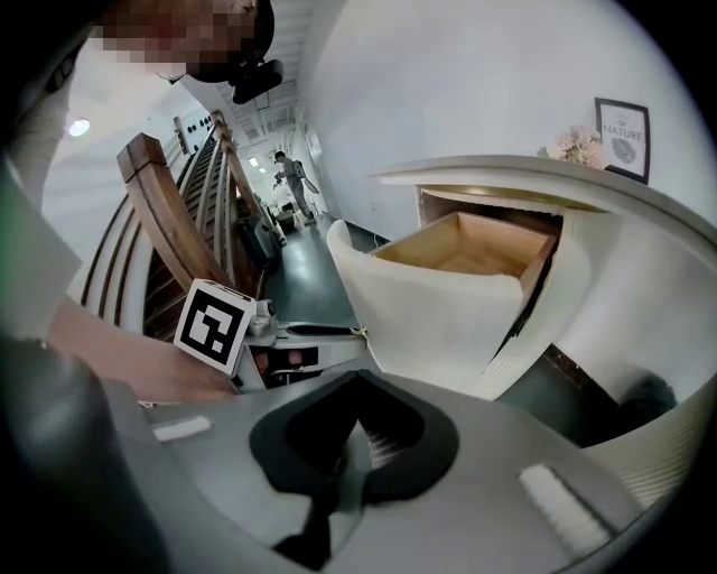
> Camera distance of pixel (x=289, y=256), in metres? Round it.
Roughly 2.38 metres
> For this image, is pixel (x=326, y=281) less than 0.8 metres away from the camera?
No
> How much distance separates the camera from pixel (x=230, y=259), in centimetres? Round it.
Roughly 113 centimetres
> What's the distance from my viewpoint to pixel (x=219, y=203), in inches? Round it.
Roughly 42 inches
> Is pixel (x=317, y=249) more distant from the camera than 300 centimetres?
No
